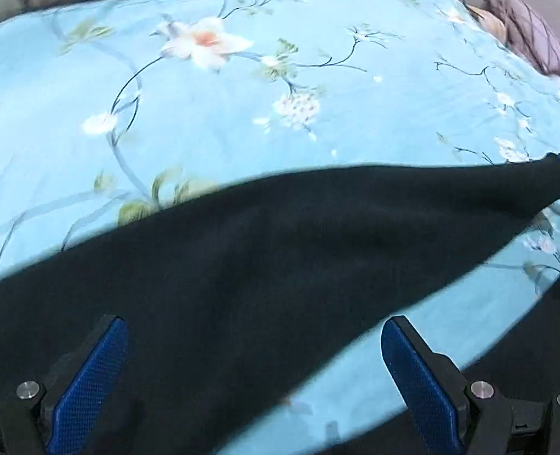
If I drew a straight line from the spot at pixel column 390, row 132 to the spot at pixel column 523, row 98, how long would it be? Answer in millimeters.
313 mm
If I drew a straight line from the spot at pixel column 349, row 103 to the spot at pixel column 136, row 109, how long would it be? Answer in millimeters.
207 mm
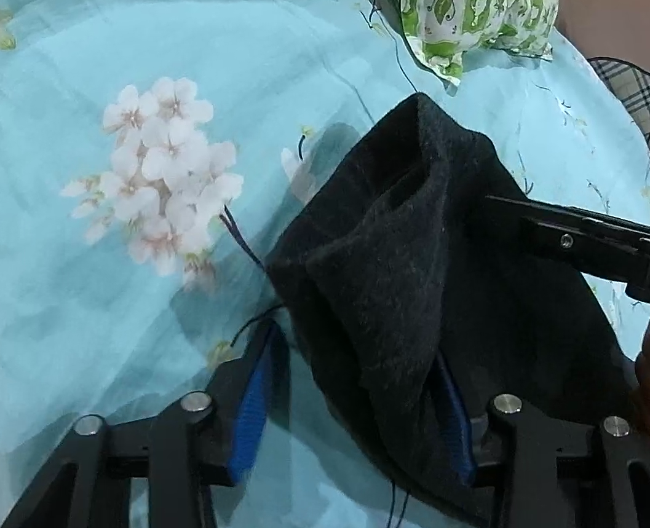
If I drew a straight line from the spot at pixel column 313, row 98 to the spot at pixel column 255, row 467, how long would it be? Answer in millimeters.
145 mm
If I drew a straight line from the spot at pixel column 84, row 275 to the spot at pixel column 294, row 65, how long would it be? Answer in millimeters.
127 mm
